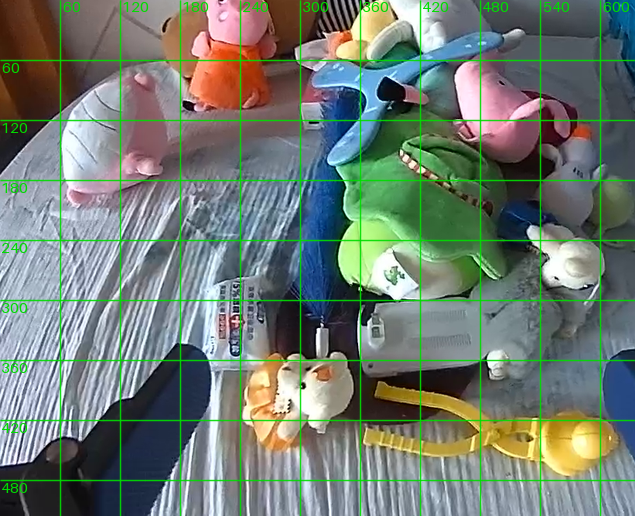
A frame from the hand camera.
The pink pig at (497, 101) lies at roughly 43.4 cm from the camera.
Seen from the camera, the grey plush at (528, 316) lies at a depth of 34.8 cm.
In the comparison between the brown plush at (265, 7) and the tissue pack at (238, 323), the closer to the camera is the tissue pack.
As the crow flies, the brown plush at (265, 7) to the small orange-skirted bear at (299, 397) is 56.9 cm.
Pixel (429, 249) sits 35.0 cm from the camera.
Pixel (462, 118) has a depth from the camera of 48.1 cm.
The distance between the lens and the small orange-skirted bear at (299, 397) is 34.6 cm.
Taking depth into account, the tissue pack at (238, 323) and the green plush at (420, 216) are 18.9 cm apart.
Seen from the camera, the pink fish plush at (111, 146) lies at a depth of 55.4 cm.
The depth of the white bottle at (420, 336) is 38.6 cm.
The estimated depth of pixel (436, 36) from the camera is 50.7 cm.
